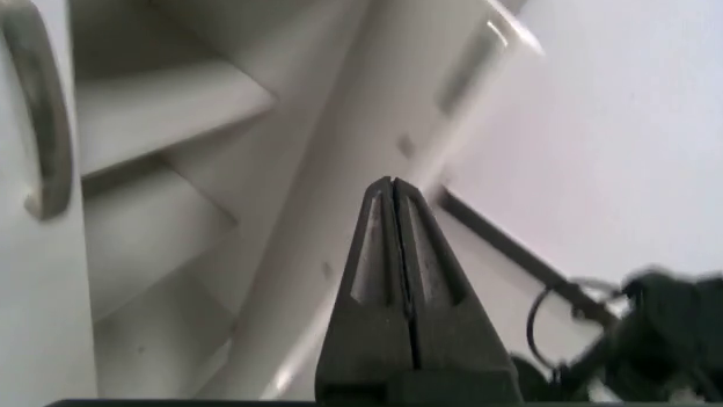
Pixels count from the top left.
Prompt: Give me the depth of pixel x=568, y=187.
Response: That's 0.925 m.

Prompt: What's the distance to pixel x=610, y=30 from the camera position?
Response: Somewhere near 0.746 m.

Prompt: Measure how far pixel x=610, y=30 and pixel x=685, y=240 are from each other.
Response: approx 0.520 m

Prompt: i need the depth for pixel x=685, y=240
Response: Pixel x=685, y=240 sits about 0.863 m away.

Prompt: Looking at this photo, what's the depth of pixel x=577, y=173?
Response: 0.899 m from the camera.

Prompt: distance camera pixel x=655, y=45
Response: It's about 0.729 m away.

